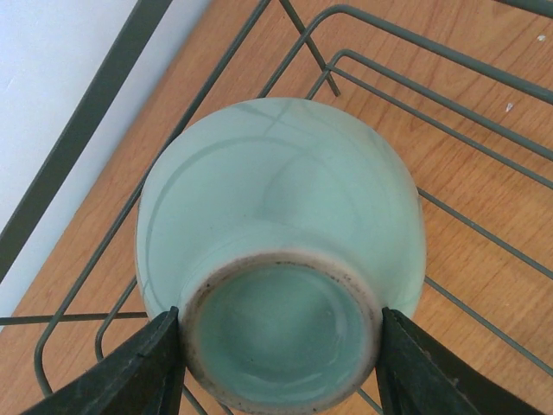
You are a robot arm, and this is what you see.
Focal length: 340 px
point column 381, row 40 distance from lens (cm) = 19.5
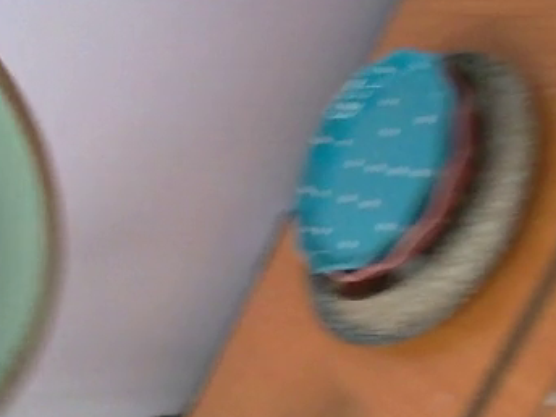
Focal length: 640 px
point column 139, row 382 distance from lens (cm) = 83.1
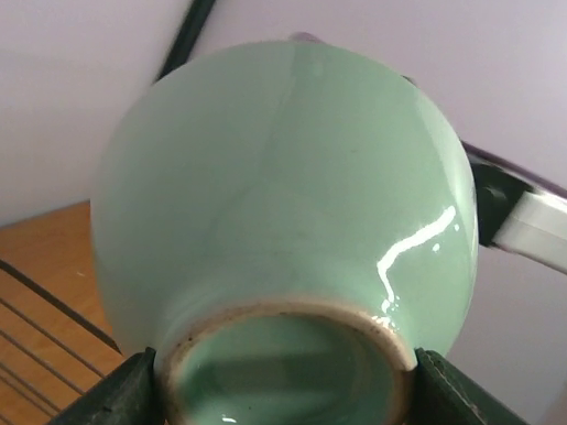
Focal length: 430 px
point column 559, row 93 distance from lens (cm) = 65.7
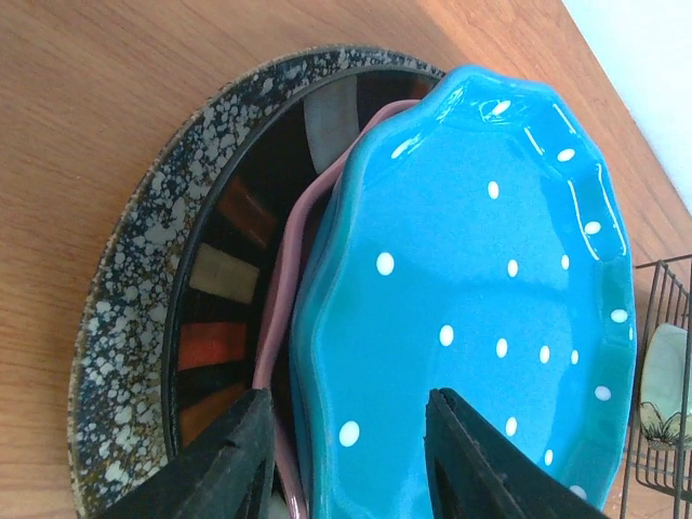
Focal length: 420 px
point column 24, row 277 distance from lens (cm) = 11.7
